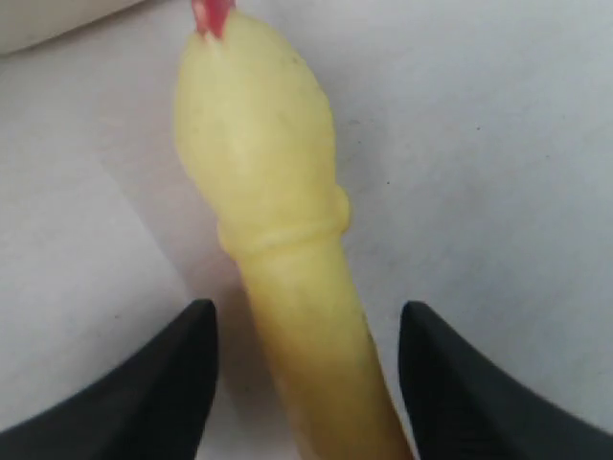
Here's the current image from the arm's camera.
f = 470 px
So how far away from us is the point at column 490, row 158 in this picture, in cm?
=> 16.7 cm
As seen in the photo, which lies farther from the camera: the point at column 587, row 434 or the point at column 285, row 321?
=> the point at column 285, row 321
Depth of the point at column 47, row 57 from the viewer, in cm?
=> 13.4 cm
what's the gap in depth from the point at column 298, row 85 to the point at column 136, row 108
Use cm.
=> 3.7 cm
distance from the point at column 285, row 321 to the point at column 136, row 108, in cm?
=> 8.1 cm
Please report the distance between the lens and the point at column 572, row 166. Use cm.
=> 17.7 cm
